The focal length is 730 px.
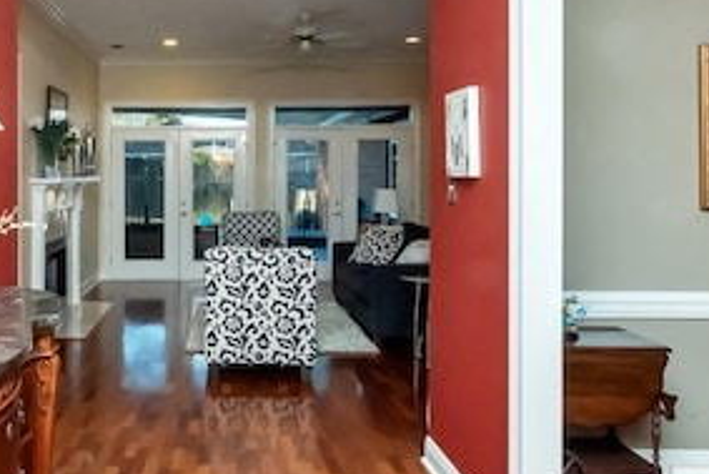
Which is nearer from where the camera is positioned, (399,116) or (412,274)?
(412,274)

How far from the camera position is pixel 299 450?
3.92m

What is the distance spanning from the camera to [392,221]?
9.10 metres

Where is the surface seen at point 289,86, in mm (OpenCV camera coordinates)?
(-851, -1929, 9240)

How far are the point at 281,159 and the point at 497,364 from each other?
6819 mm

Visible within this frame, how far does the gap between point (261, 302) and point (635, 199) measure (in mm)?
2435

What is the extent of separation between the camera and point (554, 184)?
2.65 metres

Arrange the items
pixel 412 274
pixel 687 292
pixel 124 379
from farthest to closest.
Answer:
1. pixel 412 274
2. pixel 124 379
3. pixel 687 292

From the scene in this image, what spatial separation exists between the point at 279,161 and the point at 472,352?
21.5 feet

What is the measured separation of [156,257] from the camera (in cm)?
921

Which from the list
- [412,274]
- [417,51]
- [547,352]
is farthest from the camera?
[417,51]

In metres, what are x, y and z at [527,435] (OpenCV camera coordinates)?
(0.53, 0.64, 2.74)

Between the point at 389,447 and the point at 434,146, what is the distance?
157 cm

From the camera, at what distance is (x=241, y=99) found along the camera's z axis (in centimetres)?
911

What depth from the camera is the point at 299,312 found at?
5.19 metres

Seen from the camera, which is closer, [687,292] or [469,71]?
[469,71]

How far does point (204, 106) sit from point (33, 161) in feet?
11.0

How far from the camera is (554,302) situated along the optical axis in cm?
268

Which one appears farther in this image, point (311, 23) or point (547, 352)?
point (311, 23)

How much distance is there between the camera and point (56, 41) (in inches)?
258

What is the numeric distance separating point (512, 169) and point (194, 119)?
7079 millimetres

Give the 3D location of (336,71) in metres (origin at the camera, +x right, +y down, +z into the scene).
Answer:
(-0.25, -2.12, 9.29)

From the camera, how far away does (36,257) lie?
5.92 metres
